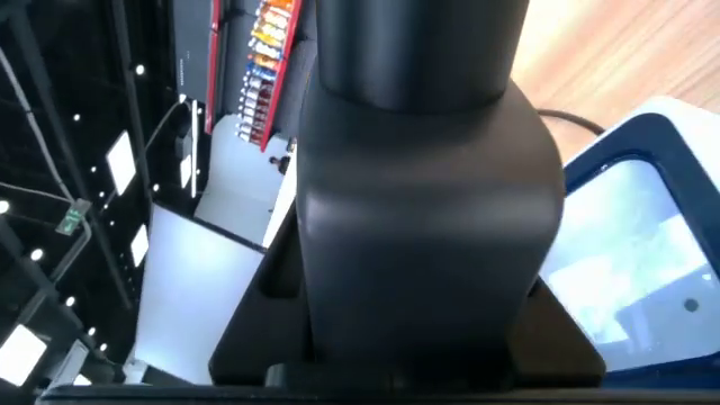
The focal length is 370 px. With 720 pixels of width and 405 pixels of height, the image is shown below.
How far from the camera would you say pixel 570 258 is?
154mm

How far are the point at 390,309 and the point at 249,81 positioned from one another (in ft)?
9.003

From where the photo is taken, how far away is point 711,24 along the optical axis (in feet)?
0.637

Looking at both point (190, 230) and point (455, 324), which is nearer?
point (455, 324)

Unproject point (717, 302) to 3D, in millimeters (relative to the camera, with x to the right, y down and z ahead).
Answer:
(105, 29, 106)

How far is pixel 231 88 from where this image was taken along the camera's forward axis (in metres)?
2.647

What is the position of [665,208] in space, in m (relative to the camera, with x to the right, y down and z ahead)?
(0.105, 0.002, 0.124)

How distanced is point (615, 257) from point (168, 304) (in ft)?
2.695

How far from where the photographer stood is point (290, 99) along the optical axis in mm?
2648

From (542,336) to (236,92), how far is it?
9.436 feet

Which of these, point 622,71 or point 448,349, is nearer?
point 448,349

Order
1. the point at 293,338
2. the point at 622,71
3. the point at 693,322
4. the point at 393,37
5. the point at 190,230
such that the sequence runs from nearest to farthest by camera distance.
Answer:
the point at 393,37
the point at 293,338
the point at 693,322
the point at 622,71
the point at 190,230

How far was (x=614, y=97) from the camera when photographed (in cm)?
24.2

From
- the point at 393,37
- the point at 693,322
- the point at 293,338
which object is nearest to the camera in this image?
the point at 393,37

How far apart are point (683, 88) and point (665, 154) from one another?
0.115 meters

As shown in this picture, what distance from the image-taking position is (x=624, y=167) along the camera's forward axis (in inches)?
5.50

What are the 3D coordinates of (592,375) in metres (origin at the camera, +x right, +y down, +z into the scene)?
(0.043, 0.032, 0.067)

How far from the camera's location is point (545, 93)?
1.037 ft

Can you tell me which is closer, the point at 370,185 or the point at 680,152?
the point at 370,185

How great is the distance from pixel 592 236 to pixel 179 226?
0.645 metres

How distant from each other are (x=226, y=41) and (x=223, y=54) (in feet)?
0.345

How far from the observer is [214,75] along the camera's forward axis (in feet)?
8.181

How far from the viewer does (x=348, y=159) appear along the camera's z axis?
5.0 cm
